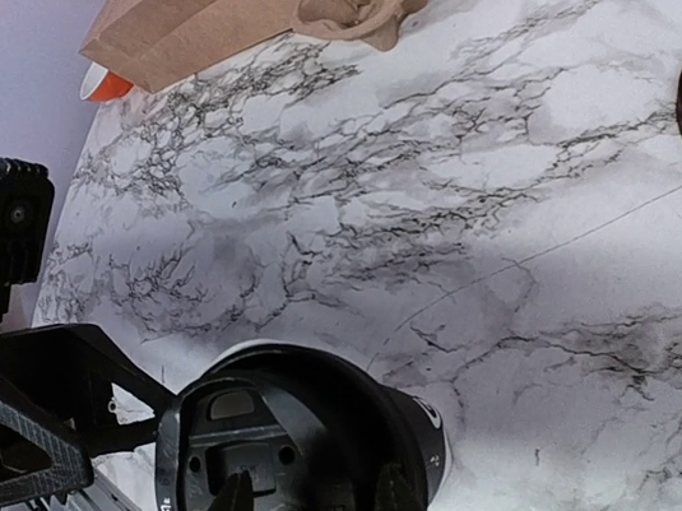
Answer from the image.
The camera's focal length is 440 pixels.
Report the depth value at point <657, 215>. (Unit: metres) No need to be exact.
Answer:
0.17m.
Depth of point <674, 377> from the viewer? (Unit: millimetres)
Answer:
151mm.
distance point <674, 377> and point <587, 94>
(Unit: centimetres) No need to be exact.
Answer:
15cm.
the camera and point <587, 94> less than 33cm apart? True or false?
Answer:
True.
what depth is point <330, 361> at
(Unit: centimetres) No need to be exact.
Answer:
12cm.
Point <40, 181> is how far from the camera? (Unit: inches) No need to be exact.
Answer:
6in.
